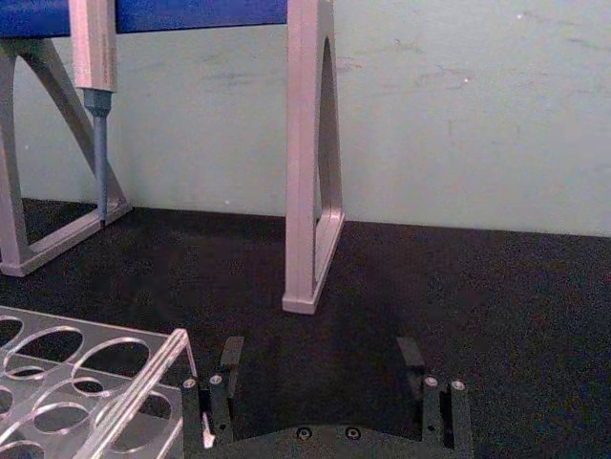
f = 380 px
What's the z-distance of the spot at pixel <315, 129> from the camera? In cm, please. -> roughly 26.0 cm
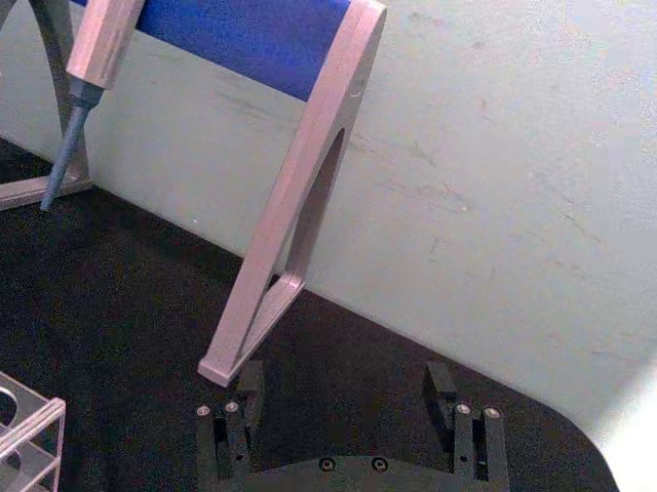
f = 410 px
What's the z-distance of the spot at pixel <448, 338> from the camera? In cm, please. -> roughly 42.7 cm
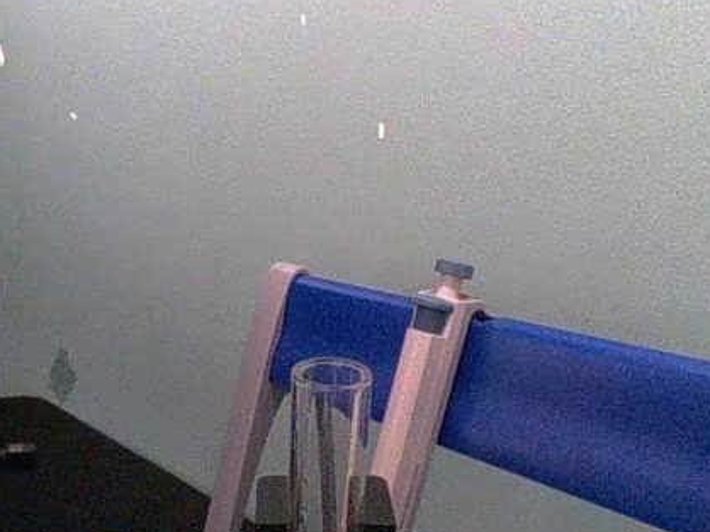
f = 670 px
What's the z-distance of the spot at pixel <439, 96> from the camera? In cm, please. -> roughly 45.5 cm
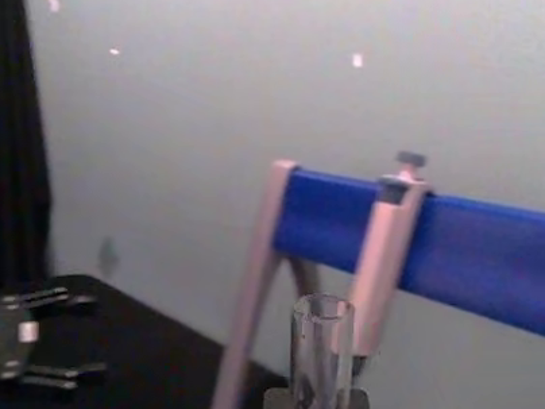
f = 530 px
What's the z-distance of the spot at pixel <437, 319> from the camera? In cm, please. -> roughly 47.2 cm
